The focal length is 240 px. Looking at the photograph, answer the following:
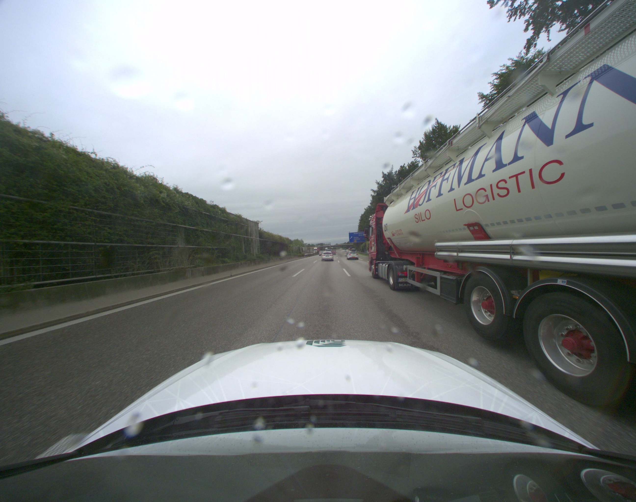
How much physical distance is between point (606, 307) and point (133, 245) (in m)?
11.5

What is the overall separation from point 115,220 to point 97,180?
1.44m

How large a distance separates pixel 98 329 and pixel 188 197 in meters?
9.16

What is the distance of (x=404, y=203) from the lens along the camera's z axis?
754 centimetres

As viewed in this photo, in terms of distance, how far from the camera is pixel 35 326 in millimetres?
5018

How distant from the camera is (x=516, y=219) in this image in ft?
10.3

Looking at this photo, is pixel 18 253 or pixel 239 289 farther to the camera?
pixel 239 289

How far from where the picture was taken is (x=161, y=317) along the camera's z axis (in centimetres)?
568

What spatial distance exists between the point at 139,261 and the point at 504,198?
37.4 feet

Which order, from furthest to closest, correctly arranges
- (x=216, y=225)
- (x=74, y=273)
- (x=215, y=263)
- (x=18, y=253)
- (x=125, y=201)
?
(x=216, y=225) > (x=215, y=263) > (x=125, y=201) > (x=74, y=273) > (x=18, y=253)

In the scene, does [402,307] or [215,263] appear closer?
[402,307]

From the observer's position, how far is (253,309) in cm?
631

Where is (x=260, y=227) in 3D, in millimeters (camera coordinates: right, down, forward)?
(-6816, -2454, 26200)

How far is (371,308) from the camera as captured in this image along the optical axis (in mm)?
6267

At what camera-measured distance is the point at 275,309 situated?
6307mm

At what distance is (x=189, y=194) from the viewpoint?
41.9 ft

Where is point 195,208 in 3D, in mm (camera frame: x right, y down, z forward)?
(-6953, -2230, 12997)

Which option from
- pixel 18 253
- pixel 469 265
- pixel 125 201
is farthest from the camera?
pixel 125 201

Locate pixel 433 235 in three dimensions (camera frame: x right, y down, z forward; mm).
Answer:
(2722, -337, 5837)

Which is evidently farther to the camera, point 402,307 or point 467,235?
point 402,307

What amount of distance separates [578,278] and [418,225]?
3.82 m

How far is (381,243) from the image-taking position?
37.3ft

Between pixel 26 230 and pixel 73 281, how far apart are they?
1.69 m
